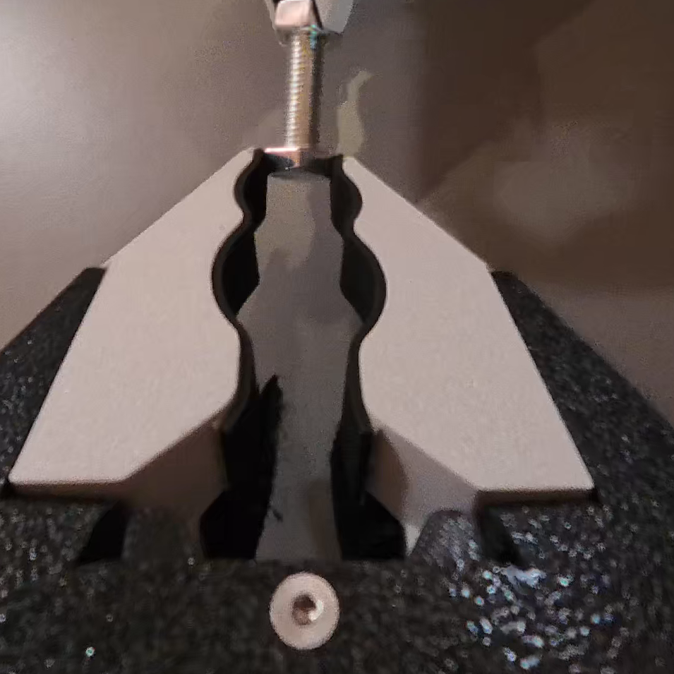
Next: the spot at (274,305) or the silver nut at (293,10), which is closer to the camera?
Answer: the silver nut at (293,10)
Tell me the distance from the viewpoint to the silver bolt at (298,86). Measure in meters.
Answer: 0.129 m
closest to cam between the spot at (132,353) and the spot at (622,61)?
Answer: the spot at (132,353)
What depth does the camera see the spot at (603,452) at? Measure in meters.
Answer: 0.074 m
